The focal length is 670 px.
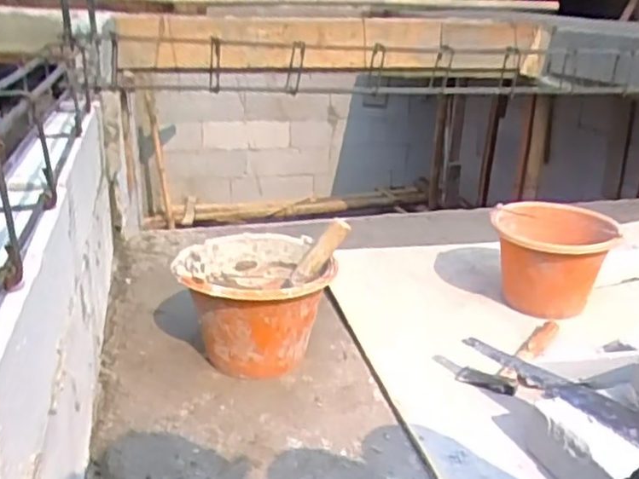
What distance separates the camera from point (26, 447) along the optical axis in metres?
0.514

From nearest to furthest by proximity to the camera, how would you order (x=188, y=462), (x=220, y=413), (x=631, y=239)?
(x=188, y=462)
(x=220, y=413)
(x=631, y=239)

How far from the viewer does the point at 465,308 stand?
1362mm

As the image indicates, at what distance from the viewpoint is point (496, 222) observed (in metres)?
1.343

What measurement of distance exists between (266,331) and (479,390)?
1.138 ft

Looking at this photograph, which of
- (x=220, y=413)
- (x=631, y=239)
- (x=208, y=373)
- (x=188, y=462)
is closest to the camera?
(x=188, y=462)

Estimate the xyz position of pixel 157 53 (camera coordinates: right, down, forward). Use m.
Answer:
(-0.633, -0.730, 2.652)

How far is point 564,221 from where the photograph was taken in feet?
4.357

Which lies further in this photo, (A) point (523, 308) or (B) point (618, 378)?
(A) point (523, 308)

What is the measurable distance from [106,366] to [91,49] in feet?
2.811

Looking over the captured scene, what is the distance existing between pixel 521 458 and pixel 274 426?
1.137ft

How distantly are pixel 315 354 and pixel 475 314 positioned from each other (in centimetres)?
39.0

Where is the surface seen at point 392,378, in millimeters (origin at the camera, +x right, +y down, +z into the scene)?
(119, 229, 1094)

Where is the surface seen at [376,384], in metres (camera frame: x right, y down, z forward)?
(0.092, 0.233, 1.067)

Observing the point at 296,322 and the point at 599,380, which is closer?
the point at 599,380

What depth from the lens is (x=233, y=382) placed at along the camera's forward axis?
1.075 m

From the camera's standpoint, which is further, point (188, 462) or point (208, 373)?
point (208, 373)

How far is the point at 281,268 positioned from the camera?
1.239 meters

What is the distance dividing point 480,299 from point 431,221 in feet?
1.915

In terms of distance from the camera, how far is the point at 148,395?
104.1cm

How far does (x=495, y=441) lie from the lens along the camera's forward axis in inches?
36.42

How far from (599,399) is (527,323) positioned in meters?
0.431

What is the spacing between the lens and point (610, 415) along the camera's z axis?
0.847 m
